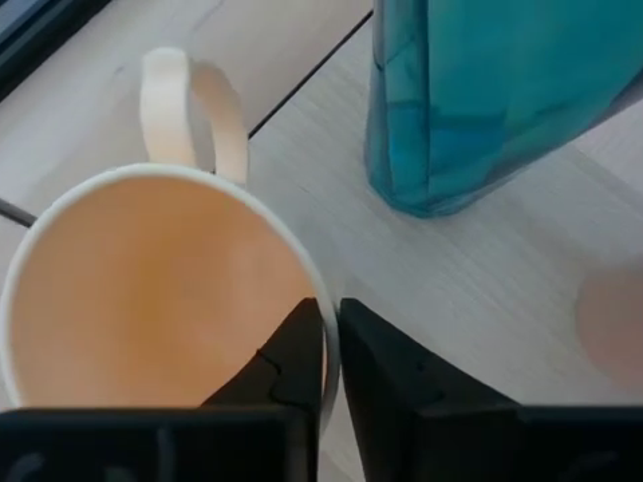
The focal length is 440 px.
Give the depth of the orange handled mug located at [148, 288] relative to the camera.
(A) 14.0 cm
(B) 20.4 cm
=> A
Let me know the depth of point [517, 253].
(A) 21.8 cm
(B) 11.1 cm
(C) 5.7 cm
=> A
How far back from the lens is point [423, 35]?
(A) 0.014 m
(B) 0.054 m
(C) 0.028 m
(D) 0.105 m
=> D
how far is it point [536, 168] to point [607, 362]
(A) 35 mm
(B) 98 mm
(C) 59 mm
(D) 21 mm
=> B
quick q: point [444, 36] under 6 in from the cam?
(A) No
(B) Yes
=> B
